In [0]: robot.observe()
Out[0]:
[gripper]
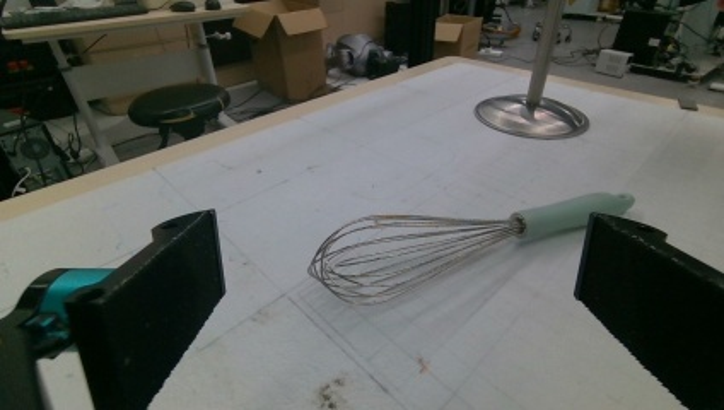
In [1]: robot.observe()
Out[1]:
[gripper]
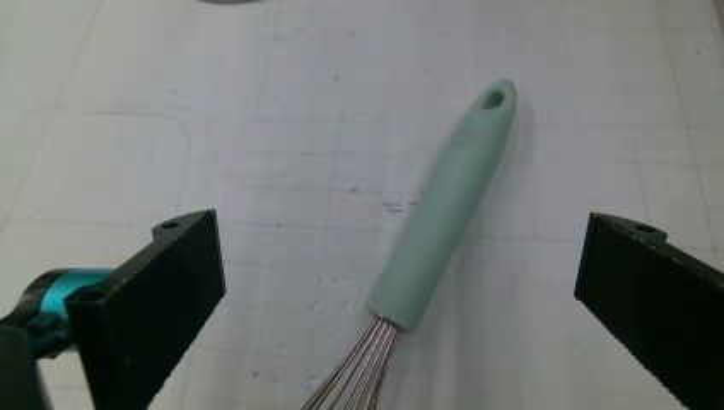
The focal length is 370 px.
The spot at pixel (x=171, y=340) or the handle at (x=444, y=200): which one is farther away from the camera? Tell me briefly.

The handle at (x=444, y=200), I'd say.

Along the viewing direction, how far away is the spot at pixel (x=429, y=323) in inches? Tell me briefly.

Somewhere near 6.3 inches.

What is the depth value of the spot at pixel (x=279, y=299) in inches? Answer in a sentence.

Its depth is about 6.8 inches.

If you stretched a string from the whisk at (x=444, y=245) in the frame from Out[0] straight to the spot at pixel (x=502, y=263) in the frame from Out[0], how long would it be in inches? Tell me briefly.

Around 1.9 inches.

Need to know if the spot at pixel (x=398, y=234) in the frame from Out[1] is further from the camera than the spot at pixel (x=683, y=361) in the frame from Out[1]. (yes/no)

yes

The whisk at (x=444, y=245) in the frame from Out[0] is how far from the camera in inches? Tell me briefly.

Maybe 12.1 inches.

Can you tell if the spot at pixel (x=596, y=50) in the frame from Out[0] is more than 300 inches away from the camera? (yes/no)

no

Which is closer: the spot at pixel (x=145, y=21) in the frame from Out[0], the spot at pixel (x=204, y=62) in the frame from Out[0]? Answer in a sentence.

The spot at pixel (x=145, y=21) in the frame from Out[0] is nearer.

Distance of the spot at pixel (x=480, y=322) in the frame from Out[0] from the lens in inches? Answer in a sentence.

The depth is 9.6 inches.

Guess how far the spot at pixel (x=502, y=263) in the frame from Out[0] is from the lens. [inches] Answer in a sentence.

It's 11.3 inches away.

